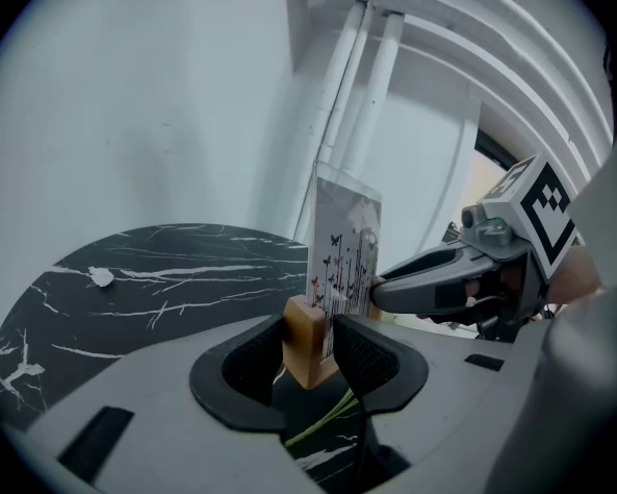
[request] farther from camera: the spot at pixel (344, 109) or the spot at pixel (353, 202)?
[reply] The spot at pixel (344, 109)
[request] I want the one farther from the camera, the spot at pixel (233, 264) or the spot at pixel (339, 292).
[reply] The spot at pixel (233, 264)
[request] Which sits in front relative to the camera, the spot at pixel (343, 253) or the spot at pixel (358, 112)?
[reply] The spot at pixel (343, 253)
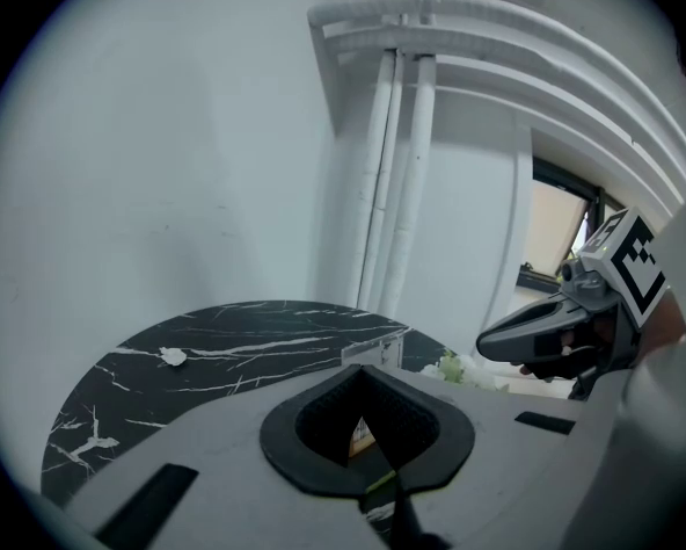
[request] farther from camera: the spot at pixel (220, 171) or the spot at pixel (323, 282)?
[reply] The spot at pixel (323, 282)
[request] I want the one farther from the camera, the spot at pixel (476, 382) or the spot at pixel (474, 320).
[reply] The spot at pixel (474, 320)
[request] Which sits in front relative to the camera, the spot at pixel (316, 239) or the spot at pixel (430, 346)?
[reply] The spot at pixel (430, 346)
